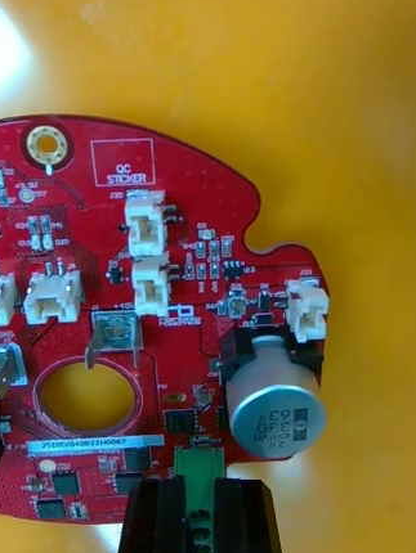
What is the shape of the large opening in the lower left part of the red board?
Round
Give the depth of the point at (311, 270) relative to the camera. Tell me briefly.
About 9.6 cm from the camera.
Tell me the distance between the green connector at (202, 459) and the red circuit board at (103, 246). Tell me briefly.
Close to 4.9 cm.
Tell me how far into the scene the point at (188, 180) sits, measured from the camera. Tell me briefly.
That's 8.6 cm.
From this vantage point, how far off is the red circuit board at (103, 246)? Tell me briefly.
Roughly 8.9 cm from the viewpoint.
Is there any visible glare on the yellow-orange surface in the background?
Yes, there is a bright patch of glare in the upper left corner of the photo.
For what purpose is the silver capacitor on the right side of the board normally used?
A capacitor is normally used to store and release electrical charge in a circuit.
